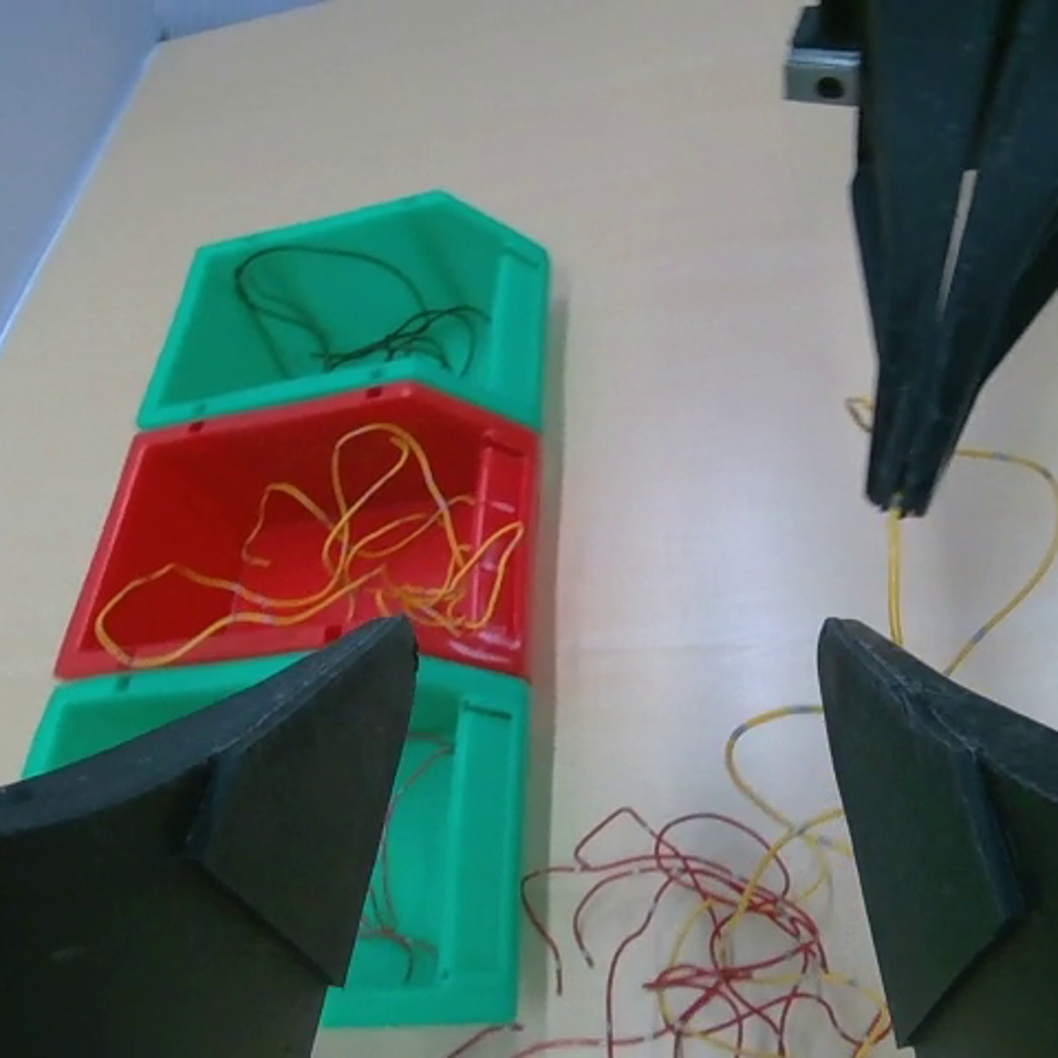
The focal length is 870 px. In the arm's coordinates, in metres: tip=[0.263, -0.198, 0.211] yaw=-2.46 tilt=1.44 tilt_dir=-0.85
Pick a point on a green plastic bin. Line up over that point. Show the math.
Green plastic bin: pixel (413, 287)
Where the gripper would land: (784, 855)
Offset right in the image ≈ -0.166 m
Offset up in the image ≈ 0.293 m
Image right, in the arm's axes = (cos(yaw), sin(yaw)) = (cos(-2.46), sin(-2.46)) = (-0.777, -0.630)
Image up, in the arm's axes = (-sin(yaw), cos(yaw)) = (0.630, -0.777)
Move = offset right × image right + offset up × image up = -0.166 × (-0.777, -0.630) + 0.293 × (0.630, -0.777) = (0.314, -0.123) m
New position = tip + move = (0.263, -0.198) + (0.314, -0.123) = (0.577, -0.321) m
Length of the move = √(0.314² + (-0.123)²) = 0.337 m
Lined up before moving (within 0.02 m)? 0.337 ≥ 0.02, so no
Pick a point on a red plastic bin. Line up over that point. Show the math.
Red plastic bin: pixel (192, 483)
Where the gripper would land: (784, 855)
Offset right in the image ≈ -0.254 m
Offset up in the image ≈ 0.170 m
Image right, in the arm's axes = (cos(yaw), sin(yaw)) = (cos(-2.46), sin(-2.46)) = (-0.777, -0.630)
Image up, in the arm's axes = (-sin(yaw), cos(yaw)) = (0.630, -0.777)
Move = offset right × image right + offset up × image up = -0.254 × (-0.777, -0.630) + 0.170 × (0.630, -0.777) = (0.304, 0.028) m
New position = tip + move = (0.263, -0.198) + (0.304, 0.028) = (0.567, -0.170) m
Length of the move = √(0.304² + 0.028²) = 0.305 m
Lined up before moving (within 0.02 m)? 0.305 ≥ 0.02, so no
